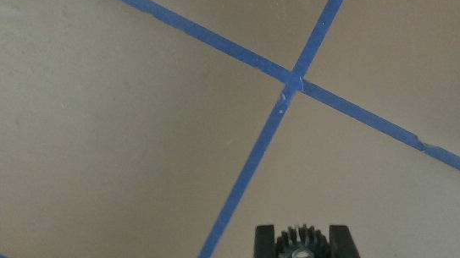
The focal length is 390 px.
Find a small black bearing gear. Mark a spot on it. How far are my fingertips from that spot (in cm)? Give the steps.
Where the fingertips would meet: pixel (301, 250), depth ≈ 16.0 cm
Small black bearing gear: pixel (302, 246), depth ≈ 14.3 cm
Forward = object depth − fingertip depth = 14.3 − 16.0 = -1.7 cm
Right of the fingertips ≈ -0.1 cm
Down from the fingertips ≈ -0.8 cm
Distance = √(forward² + right² + down²) = √((-1.7)² + (-0.1)² + (-0.8)²) = 1.9 cm
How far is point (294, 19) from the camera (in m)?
0.290
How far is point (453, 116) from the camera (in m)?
0.306
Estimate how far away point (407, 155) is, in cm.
31.2
